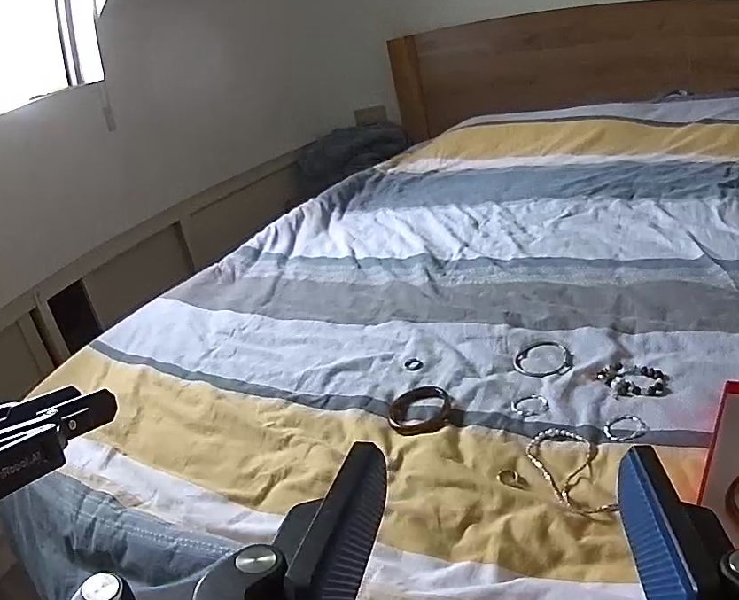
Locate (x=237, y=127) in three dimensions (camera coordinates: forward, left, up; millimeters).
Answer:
(2105, 561, 686)

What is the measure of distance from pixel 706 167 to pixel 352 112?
66.39 inches

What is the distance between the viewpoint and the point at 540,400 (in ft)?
1.892

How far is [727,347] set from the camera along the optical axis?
53.7cm

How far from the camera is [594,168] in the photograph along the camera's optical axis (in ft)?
4.454

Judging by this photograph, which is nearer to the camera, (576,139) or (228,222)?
(576,139)

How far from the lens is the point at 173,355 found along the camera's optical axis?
91.4cm

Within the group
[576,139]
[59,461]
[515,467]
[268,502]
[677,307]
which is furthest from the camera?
[576,139]

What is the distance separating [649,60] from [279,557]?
2.089m

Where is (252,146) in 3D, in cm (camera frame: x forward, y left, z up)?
(218.7, 50.4, 62.6)

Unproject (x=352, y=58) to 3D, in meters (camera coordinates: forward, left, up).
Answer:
(2.357, 0.124, 1.103)

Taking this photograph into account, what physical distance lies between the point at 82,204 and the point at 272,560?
1.799 m

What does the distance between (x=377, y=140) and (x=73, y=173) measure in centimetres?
126.7

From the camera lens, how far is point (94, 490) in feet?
2.017

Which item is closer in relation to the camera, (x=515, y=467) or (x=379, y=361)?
(x=515, y=467)

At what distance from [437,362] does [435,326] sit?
9.3 cm

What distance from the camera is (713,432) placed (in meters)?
0.438

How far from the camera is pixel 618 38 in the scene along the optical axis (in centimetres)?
169.8

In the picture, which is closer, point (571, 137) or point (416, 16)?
point (571, 137)

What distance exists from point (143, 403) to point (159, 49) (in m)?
1.475

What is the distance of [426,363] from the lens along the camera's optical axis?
2.294 feet

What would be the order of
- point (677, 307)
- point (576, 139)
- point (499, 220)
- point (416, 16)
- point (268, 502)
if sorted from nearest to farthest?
point (268, 502) → point (677, 307) → point (499, 220) → point (576, 139) → point (416, 16)

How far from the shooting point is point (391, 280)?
991mm
